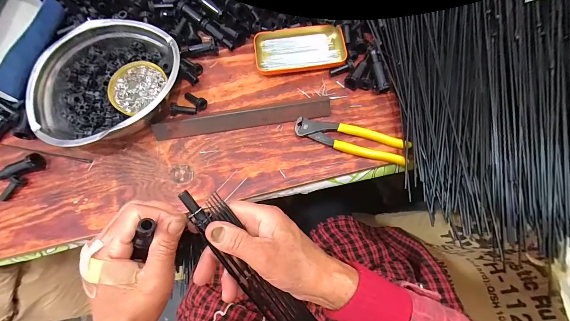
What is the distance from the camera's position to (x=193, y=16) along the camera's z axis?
0.468 metres

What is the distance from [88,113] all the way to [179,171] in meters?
0.168

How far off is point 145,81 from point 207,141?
0.130m

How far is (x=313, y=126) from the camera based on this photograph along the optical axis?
0.405m

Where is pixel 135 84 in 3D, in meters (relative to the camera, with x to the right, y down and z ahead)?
(-0.225, -0.115, 0.414)

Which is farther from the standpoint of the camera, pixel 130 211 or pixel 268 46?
pixel 268 46

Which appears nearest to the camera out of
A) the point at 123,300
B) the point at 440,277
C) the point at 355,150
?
the point at 123,300

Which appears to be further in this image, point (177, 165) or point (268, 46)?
point (268, 46)

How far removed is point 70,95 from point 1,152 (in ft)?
0.482

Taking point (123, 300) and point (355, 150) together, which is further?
point (355, 150)

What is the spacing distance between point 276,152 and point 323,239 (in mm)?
250

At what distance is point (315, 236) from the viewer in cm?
57.4

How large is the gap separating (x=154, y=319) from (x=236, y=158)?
0.728ft

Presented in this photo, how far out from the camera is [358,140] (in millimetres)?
413

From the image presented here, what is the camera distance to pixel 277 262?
0.232 m

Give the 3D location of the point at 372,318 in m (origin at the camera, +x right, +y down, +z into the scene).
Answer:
(0.080, 0.145, 0.251)

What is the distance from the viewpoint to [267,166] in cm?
39.9

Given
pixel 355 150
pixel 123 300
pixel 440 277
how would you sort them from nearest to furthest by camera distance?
pixel 123 300 → pixel 355 150 → pixel 440 277

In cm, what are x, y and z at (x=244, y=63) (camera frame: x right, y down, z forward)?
(-6.8, -16.4, 46.6)

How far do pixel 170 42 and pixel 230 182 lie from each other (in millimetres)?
231

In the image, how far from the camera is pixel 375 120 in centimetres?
41.9

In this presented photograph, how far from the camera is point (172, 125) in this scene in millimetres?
406

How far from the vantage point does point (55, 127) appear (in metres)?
0.406
